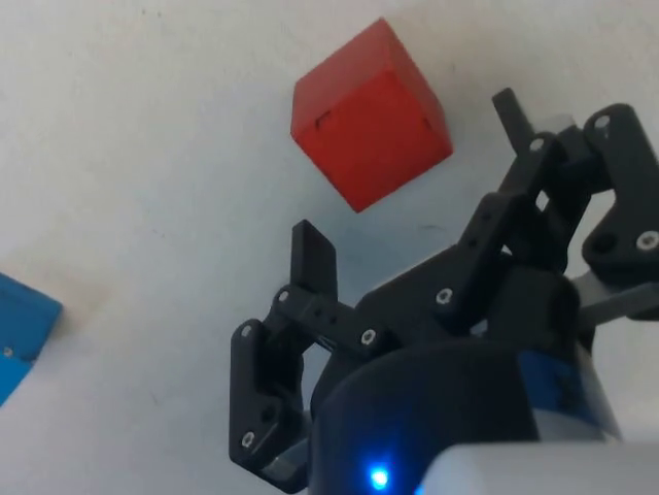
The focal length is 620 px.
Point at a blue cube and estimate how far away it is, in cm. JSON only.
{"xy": [22, 330], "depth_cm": 35.1}
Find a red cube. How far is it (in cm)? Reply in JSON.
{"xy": [368, 112], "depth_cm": 24.5}
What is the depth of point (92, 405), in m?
0.440
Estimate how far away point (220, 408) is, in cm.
44.3
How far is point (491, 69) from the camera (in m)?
0.287
